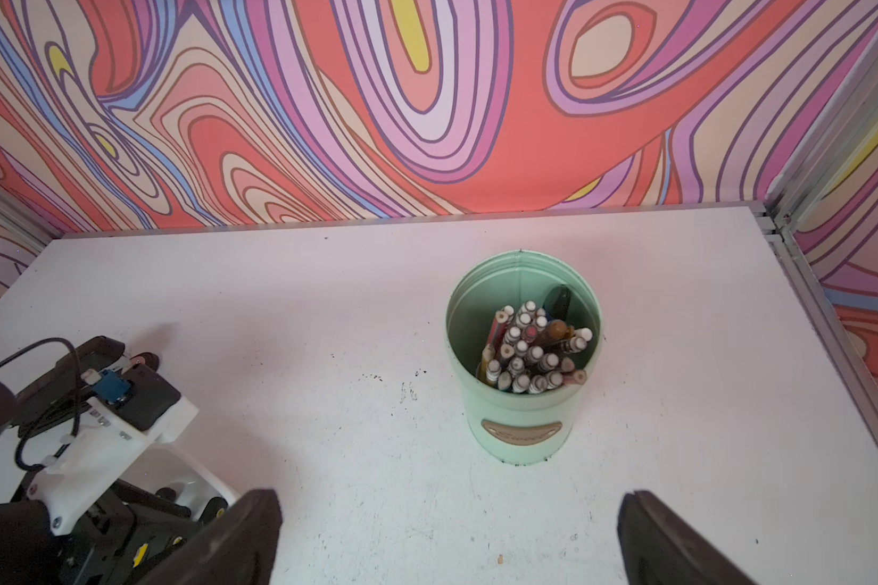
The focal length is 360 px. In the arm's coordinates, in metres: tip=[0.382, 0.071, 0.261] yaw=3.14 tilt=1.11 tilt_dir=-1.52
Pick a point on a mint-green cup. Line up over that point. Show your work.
Mint-green cup: at (519, 432)
Spot straight below the gripper: (490, 567)
Offset right in the image ≈ 0.028 m
Offset up in the image ≈ 0.071 m
Image right, in the arm's axes = (cos(yaw), sin(yaw)) = (cos(3.14), sin(3.14)) = (-1.000, 0.002)
Image up, in the arm's axes = (-sin(yaw), cos(yaw)) = (-0.002, -1.000)
Move = offset right × image right + offset up × image up = 0.028 × (-1.000, 0.002) + 0.071 × (-0.002, -1.000) = (-0.028, -0.071) m
Target = tip + move = (0.382, 0.071) + (-0.028, -0.071) = (0.354, 0.000) m
Distance to move = √((-0.028)² + (-0.071)²) = 0.076 m
Lined up before moving (within 0.02 m)? 0.076 ≥ 0.02, so no
